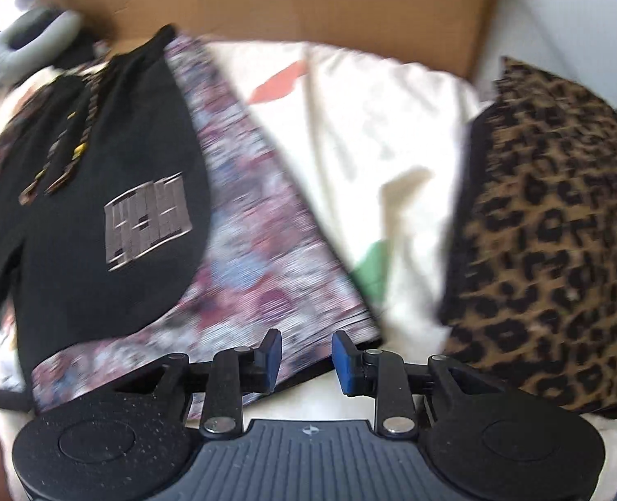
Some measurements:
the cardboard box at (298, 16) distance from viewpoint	323 millimeters
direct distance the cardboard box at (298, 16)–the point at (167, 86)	196 millimeters
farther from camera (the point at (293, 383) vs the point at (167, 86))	the point at (167, 86)
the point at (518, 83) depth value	196 millimeters
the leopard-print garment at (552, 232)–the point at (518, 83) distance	154 millimeters
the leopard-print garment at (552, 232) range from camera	146 millimeters
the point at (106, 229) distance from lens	249 millimeters
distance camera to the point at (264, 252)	228 millimeters
